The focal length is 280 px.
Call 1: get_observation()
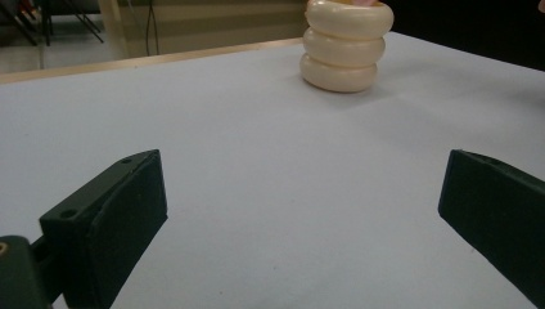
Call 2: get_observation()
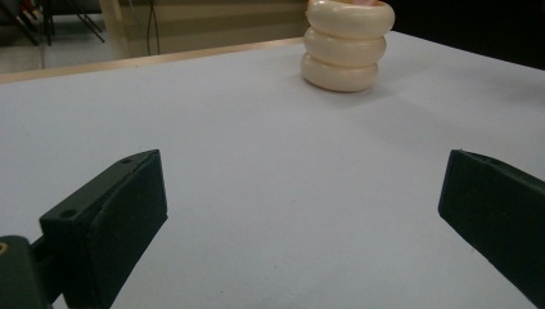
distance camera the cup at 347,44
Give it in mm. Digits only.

317

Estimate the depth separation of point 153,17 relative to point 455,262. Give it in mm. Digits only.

1188

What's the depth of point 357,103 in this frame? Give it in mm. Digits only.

336

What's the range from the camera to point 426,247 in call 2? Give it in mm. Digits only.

174

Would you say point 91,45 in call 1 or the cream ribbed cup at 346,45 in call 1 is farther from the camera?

point 91,45 in call 1

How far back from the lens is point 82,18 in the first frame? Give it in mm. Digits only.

2798

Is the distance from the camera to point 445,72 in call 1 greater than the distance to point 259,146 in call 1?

yep

